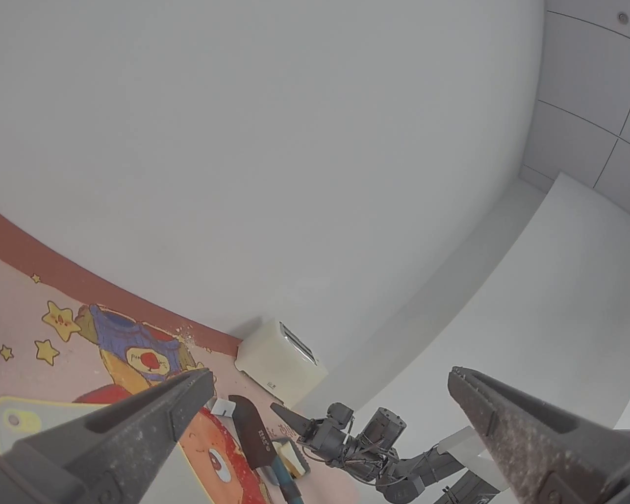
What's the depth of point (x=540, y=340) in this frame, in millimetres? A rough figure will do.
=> 1101 mm
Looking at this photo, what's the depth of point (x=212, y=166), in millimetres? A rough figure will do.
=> 454 mm
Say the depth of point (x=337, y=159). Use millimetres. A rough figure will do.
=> 618 mm
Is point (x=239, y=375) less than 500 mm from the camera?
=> no
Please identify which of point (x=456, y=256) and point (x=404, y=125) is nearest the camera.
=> point (x=404, y=125)
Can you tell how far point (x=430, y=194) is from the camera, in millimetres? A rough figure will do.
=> 996 mm
